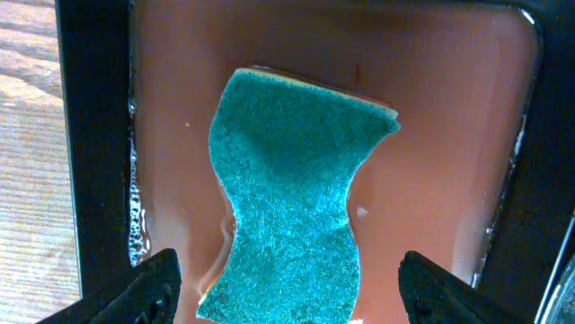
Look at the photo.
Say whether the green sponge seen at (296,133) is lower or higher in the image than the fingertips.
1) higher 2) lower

1

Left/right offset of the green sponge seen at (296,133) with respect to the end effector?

right by 0.4 centimetres

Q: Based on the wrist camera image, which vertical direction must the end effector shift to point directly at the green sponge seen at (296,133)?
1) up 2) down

1

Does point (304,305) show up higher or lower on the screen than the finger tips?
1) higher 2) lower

2

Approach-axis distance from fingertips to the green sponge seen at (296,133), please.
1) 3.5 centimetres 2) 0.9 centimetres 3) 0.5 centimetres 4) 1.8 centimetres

1

